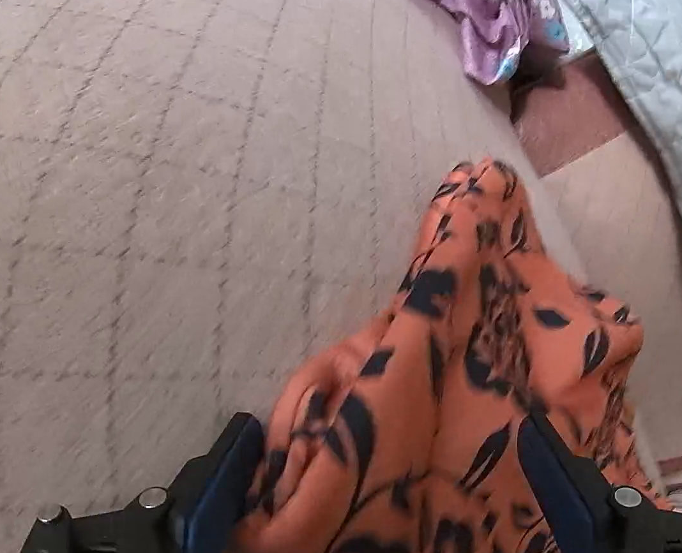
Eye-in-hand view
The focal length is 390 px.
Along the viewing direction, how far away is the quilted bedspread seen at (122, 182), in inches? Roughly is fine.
5 inches.
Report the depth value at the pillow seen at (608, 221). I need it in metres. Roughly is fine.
0.43 metres.
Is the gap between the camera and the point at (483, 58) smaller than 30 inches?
Yes.
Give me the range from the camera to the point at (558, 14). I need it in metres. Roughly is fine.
0.31 metres.
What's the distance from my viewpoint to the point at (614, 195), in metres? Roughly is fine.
0.41 metres.
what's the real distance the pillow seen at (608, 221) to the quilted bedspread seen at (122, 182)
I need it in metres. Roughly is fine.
0.54 metres.
